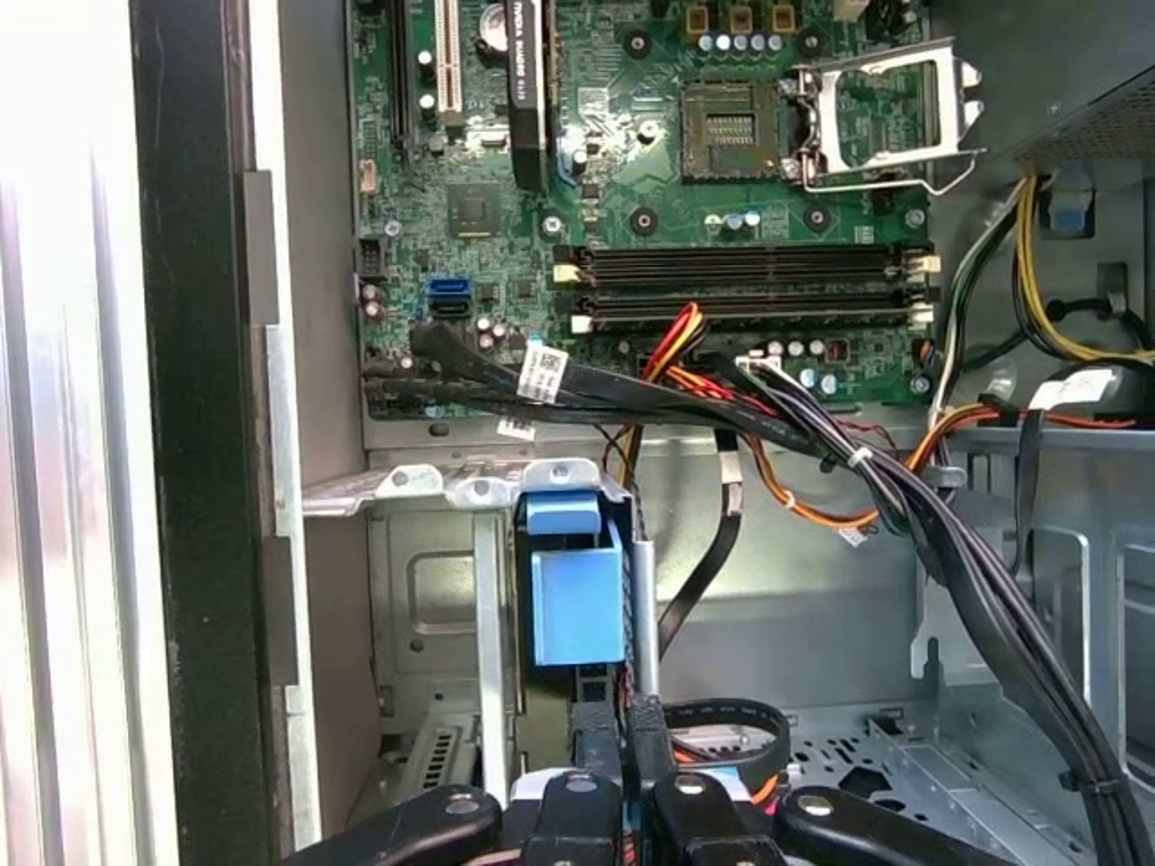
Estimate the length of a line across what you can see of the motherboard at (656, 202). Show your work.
True size ≈ 24.3 cm
Opposite edges: (358, 202), (926, 202)
Size in the image = 926 − 358 = 568 px
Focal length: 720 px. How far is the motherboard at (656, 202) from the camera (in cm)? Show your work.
Depth = focal length × true size ÷ size in the image = 720 × 24.3 ÷ 568 = 30.8 cm
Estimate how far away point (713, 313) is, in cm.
29.4
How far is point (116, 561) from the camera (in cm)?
31.3
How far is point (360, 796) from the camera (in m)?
0.259
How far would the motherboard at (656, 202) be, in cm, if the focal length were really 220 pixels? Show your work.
Depth = focal length × true size ÷ size in the image = 220 × 24.3 ÷ 568 = 9.4 cm
